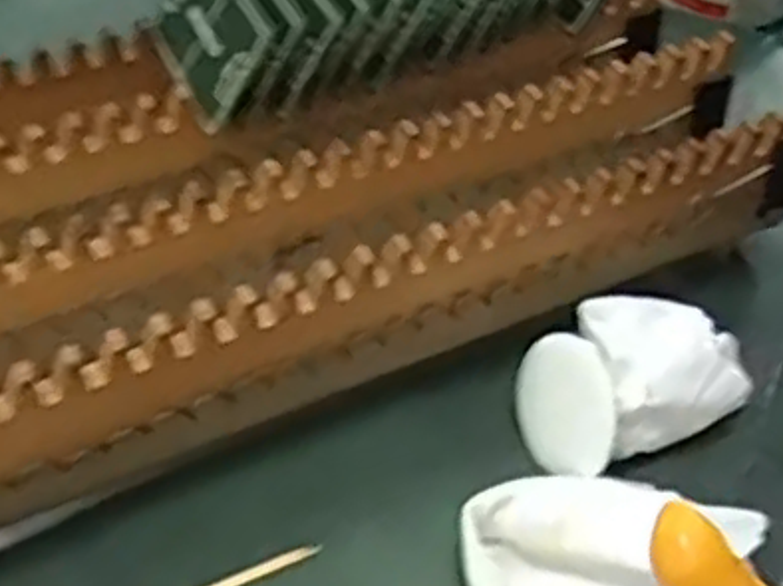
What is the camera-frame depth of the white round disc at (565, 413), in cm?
41.3
